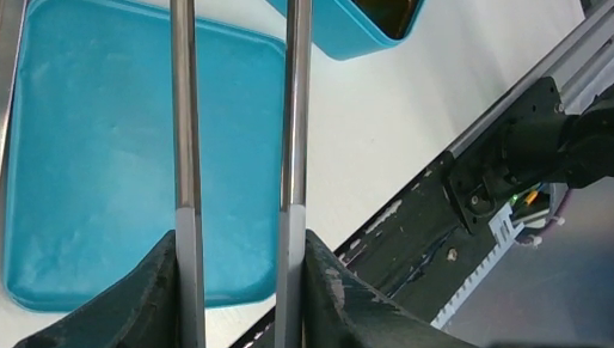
Of the spot at pixel (x=421, y=127) and the spot at pixel (x=542, y=109), which one is farther from the camera? Reply in plain English.
Comparing how far the spot at pixel (x=542, y=109) and the spot at pixel (x=421, y=127) are from the camera, the farther is the spot at pixel (x=542, y=109).
Of the spot at pixel (x=596, y=16) and the spot at pixel (x=296, y=121), which one is farther from the camera? Reply in plain English.
Comparing how far the spot at pixel (x=296, y=121) and the spot at pixel (x=596, y=16) are from the camera, the farther is the spot at pixel (x=596, y=16).
Of the spot at pixel (x=223, y=342) and the spot at pixel (x=333, y=129), which one is farther from the camera? Reply in plain English.
Comparing how far the spot at pixel (x=333, y=129) and the spot at pixel (x=223, y=342) are from the camera, the farther is the spot at pixel (x=333, y=129).
